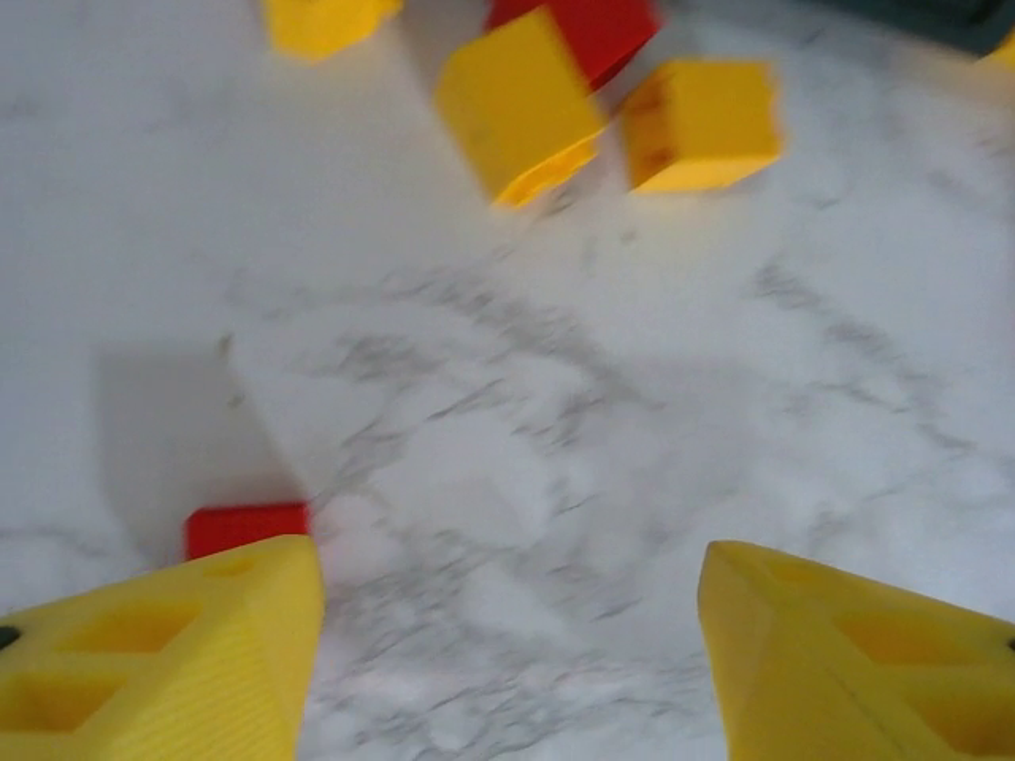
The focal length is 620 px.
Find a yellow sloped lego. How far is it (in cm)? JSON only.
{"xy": [700, 130], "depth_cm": 18.8}
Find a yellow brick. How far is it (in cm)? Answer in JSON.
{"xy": [311, 30], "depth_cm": 17.2}
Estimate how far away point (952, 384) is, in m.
0.255
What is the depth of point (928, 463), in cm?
25.1
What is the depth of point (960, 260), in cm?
25.8
